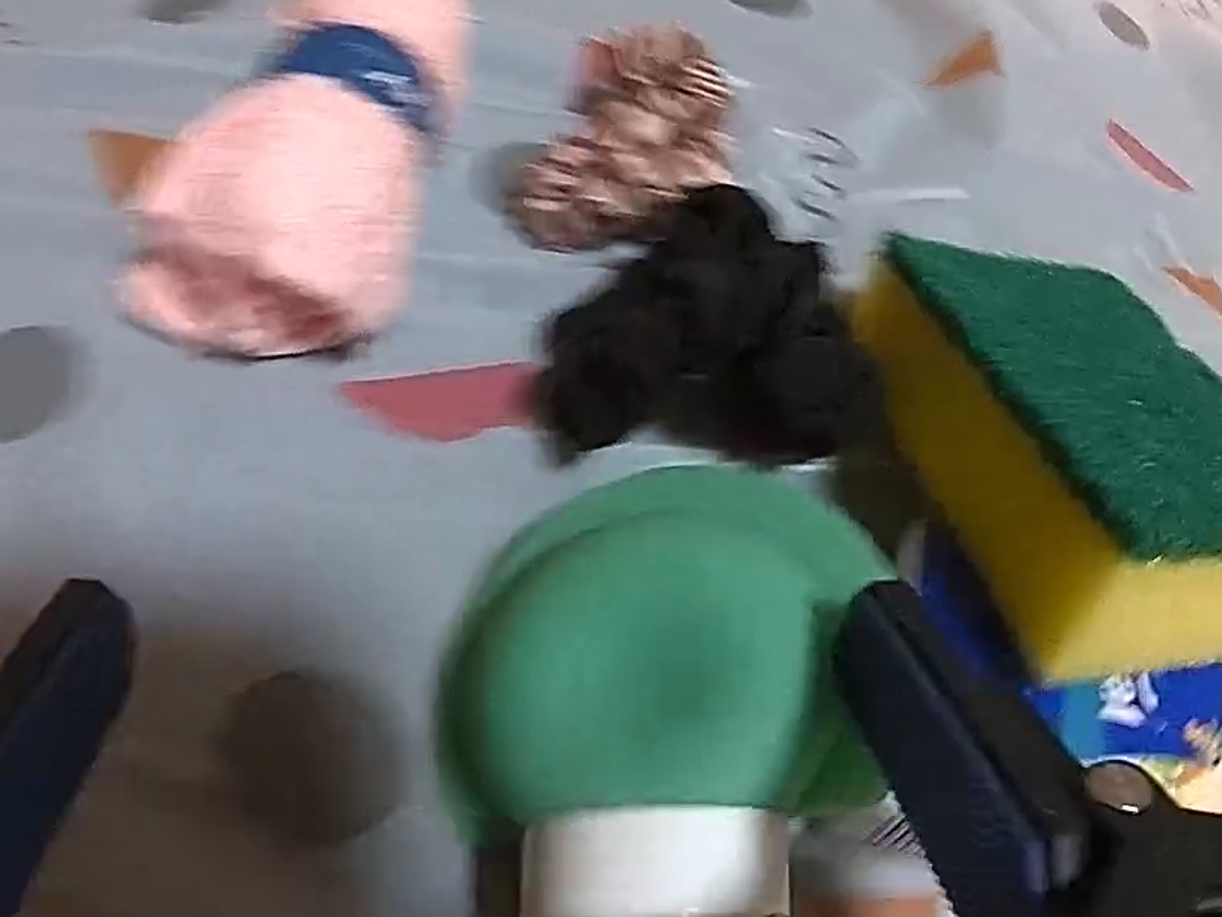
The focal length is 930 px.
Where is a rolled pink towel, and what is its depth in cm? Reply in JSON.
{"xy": [307, 177], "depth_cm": 17.0}
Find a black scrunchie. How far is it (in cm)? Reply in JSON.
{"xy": [715, 343], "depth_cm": 15.4}
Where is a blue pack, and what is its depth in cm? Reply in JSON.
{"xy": [1153, 706], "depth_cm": 11.1}
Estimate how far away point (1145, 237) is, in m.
0.227
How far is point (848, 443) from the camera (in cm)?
15.7
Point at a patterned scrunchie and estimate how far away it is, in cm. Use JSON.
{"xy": [639, 132], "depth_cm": 21.0}
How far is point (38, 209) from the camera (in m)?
0.212
